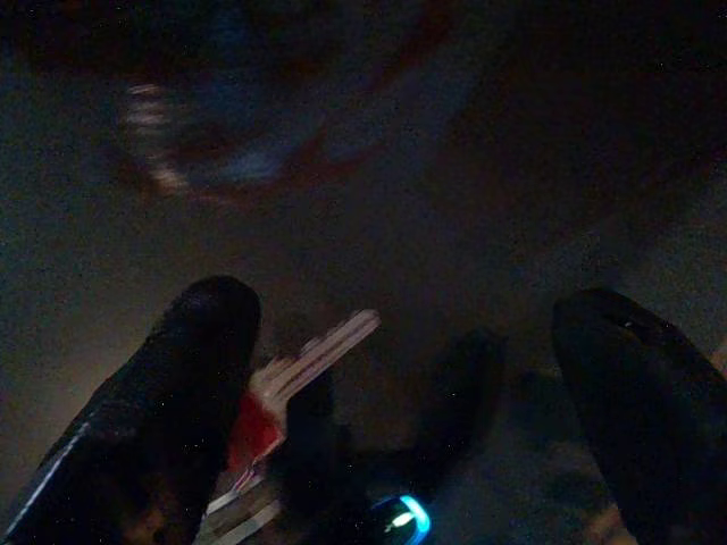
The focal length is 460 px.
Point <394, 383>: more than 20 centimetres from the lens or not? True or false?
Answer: False.
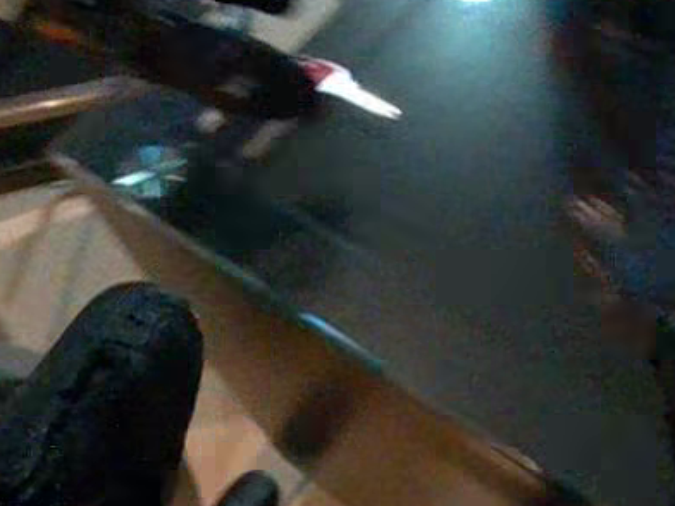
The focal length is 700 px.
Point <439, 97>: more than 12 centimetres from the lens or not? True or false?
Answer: True.
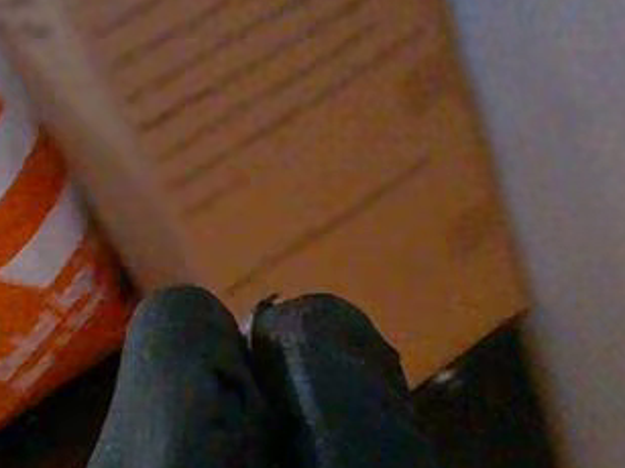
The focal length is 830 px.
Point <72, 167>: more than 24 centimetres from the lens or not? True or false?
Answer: True.
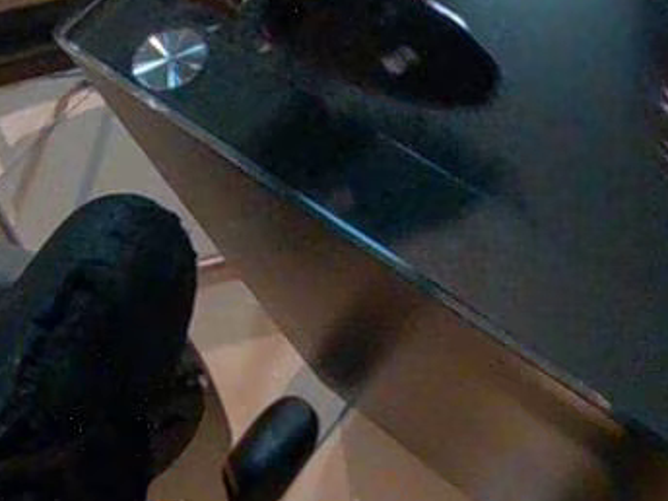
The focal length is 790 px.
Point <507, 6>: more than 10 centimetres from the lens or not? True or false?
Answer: True.
